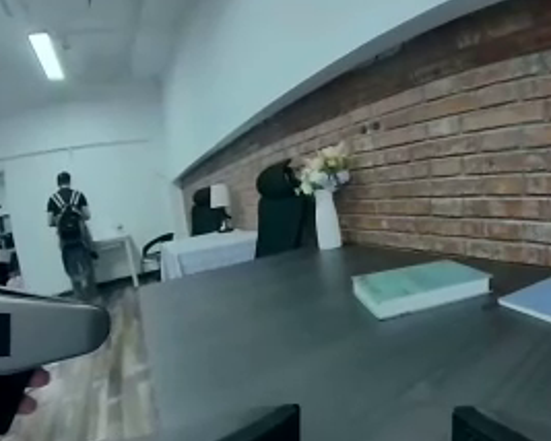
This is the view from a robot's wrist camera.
1. Does the surface at (533, 351) sit beyond the 0.1 m mark from the camera? True or false?
True.
2. Give me the depth of the surface at (180, 425). Round it.
Maybe 0.32 m.
3. Is the separation between the surface at (178, 170) and the camera under 2.7 m? True or false?
False.
4. Is the surface at (351, 126) farther from the camera than the surface at (494, 34)? True or false?
True.
5. State how much farther from the camera the surface at (104, 402) is than the surface at (339, 91). Round it.
About 0.47 m further away.
